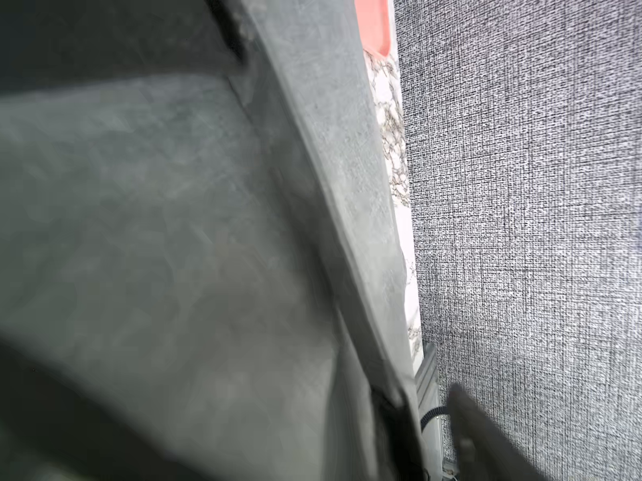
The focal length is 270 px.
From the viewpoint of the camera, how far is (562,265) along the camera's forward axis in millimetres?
417

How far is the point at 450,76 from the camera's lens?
18.13 inches

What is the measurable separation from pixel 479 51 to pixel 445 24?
75 mm

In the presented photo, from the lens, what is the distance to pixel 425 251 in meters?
0.544

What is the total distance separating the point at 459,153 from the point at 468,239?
15.1cm

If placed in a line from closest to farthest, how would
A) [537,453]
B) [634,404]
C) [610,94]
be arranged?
[610,94]
[634,404]
[537,453]

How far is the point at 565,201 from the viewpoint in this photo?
1.314 feet

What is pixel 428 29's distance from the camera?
1.531 ft

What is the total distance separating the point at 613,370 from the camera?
1.322 feet

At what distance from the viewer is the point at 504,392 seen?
19.94 inches

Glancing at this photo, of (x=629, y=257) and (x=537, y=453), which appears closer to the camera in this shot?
(x=629, y=257)

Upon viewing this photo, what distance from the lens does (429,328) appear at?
571mm

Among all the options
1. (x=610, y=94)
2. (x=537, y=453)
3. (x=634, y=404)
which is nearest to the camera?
(x=610, y=94)

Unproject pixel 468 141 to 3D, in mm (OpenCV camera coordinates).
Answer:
(262, -164, 463)

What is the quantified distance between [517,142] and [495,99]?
0.250ft

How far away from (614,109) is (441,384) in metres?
0.542

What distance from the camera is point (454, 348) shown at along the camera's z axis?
54.8cm

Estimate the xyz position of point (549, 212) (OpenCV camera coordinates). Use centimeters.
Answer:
(37.0, -4.2, 41.4)

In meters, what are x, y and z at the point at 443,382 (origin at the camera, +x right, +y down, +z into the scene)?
(0.272, 0.295, 0.577)

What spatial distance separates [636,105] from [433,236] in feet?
1.054

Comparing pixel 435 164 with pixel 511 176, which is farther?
pixel 435 164

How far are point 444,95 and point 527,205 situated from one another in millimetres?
229
